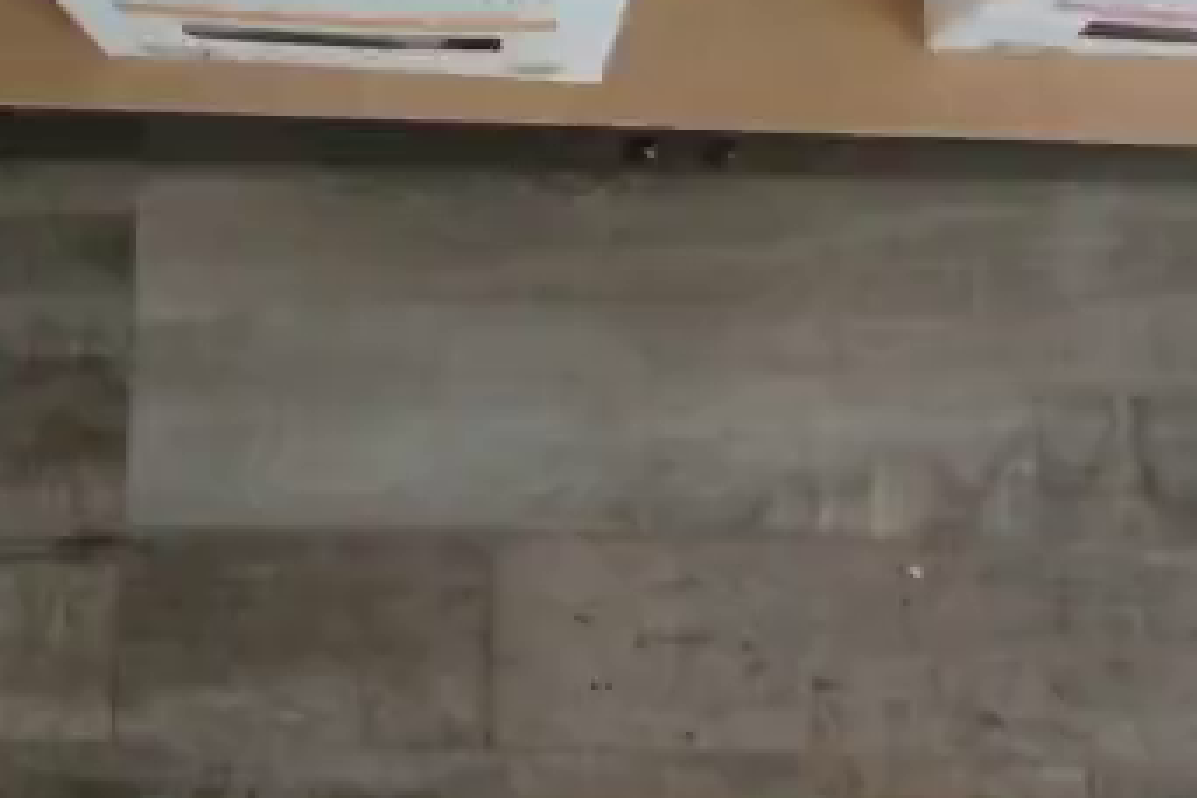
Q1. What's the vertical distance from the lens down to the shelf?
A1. roughly 493 mm

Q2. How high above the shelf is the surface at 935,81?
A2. roughly 0 mm

